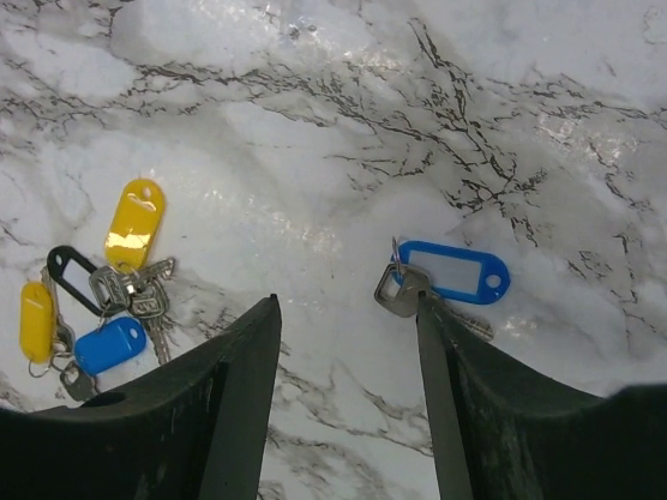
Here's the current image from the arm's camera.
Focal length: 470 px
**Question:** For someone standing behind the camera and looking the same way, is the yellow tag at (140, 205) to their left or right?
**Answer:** Left

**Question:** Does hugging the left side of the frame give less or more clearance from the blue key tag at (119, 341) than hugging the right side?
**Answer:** Less

